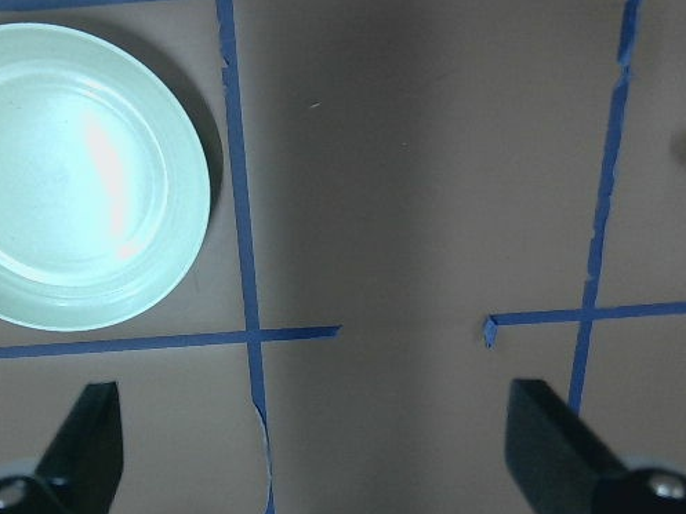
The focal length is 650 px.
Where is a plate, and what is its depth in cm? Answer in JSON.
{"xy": [49, 178], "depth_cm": 41.2}
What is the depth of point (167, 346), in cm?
46.8
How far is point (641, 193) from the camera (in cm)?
42.1
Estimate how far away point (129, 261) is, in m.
0.429
